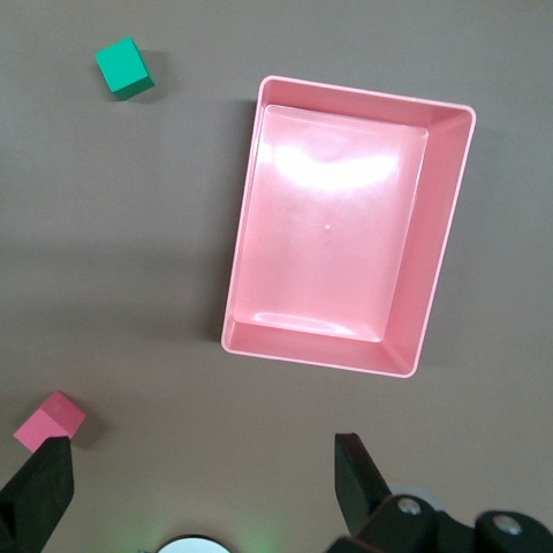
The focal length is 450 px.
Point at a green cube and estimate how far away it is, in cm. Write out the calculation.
Pixel: (121, 63)
Edges: (105, 79), (143, 60)
Size in the image = √((143 - 105)² + (79 - 60)²) = 42 px
True size ≈ 5.1 cm
Depth = focal length · true size / size in the image = 450 · 5.1 / 42 = 54.6 cm
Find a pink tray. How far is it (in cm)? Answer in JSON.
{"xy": [357, 169], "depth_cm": 59.1}
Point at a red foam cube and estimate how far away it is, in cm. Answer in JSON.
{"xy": [58, 417], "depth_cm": 62.6}
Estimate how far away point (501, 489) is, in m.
0.680
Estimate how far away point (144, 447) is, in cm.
68.0
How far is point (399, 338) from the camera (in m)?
0.588
